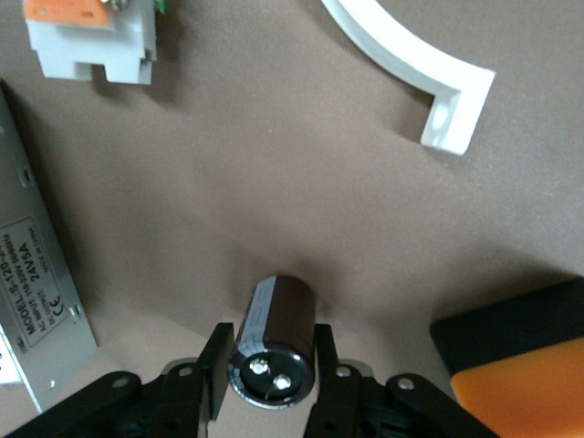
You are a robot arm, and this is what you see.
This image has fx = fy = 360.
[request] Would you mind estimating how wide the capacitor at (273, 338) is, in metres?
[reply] Around 0.027 m across.
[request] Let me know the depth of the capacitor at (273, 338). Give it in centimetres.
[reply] The depth is 11.7 cm.
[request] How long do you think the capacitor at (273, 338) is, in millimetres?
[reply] Around 50 mm, longest side.
